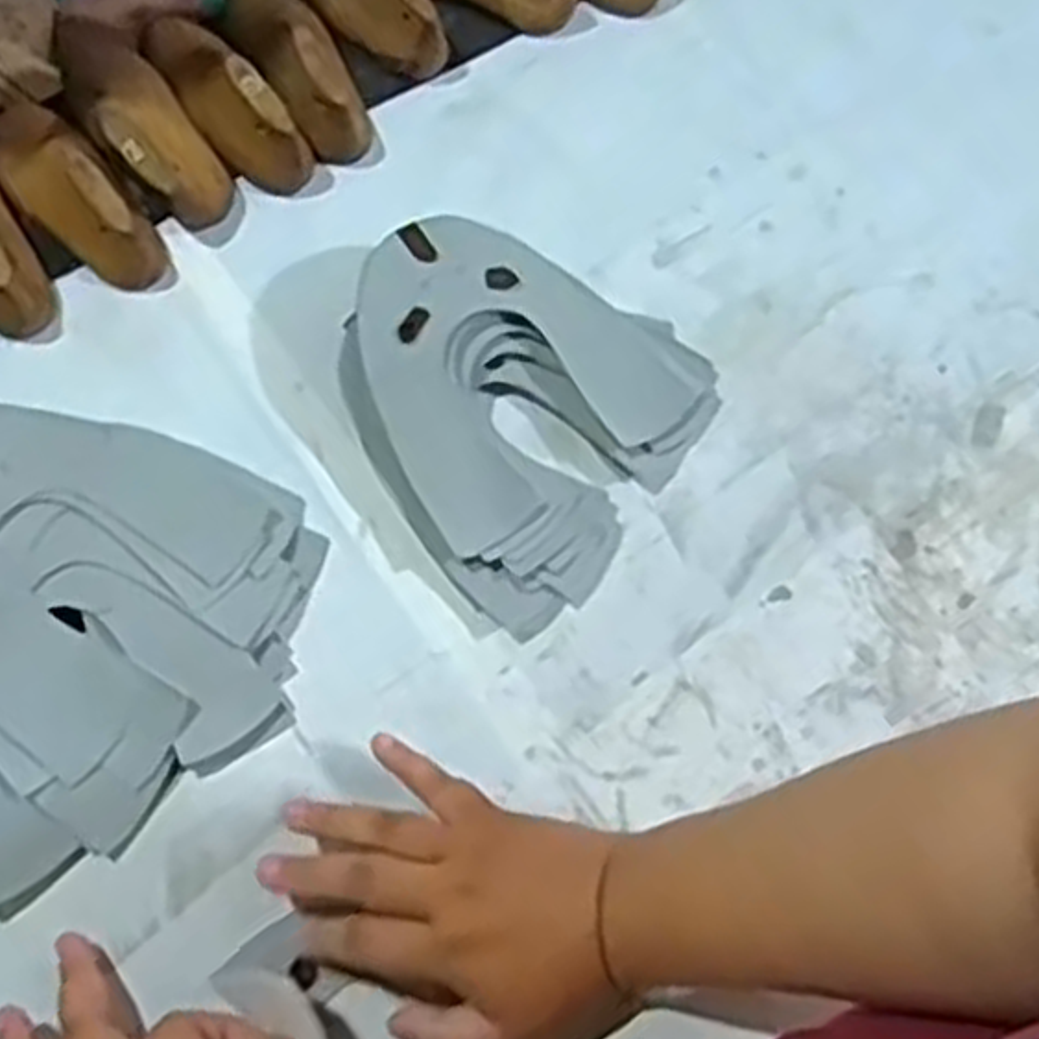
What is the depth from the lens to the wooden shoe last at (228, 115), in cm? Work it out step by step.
Opposite edges: (163, 14), (299, 192)
Actual size across the view: about 12.8 cm
Size in the image = sqrt((299 - 163)^2 + (192 - 14)^2) = 224 px
Focal length: about 1310 px
Depth = focal length * actual size / size in the image = 1310 * 12.8 / 224 = 74.9 cm
